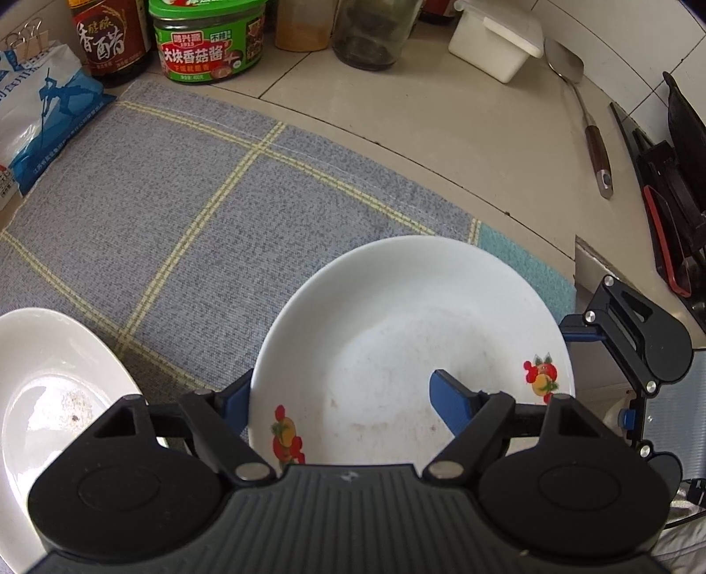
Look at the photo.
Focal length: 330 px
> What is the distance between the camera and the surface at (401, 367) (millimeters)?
167 mm.
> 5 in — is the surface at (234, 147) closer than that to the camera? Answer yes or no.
no
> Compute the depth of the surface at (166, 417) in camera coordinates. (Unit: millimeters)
That's 82 mm.
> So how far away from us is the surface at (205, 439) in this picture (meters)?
Depth: 0.069 m.
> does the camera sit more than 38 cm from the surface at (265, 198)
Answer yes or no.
no
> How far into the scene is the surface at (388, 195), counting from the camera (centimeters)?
Depth: 21.4 cm.
